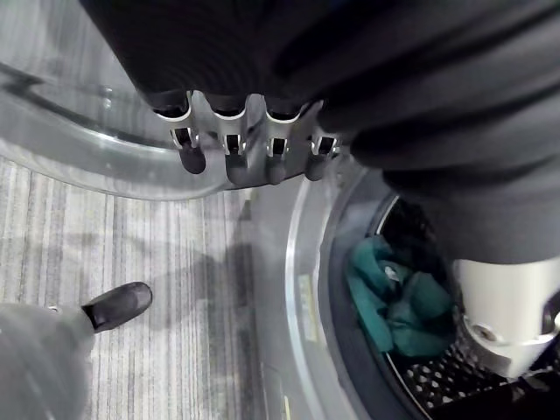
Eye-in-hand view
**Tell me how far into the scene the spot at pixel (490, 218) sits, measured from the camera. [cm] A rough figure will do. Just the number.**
6

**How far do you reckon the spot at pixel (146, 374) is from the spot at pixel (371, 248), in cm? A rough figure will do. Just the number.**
50

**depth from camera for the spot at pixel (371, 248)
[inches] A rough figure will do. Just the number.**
13

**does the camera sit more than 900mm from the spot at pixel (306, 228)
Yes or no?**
No.

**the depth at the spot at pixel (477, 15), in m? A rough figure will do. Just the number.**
0.04

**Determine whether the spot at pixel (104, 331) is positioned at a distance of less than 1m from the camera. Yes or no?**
Yes.

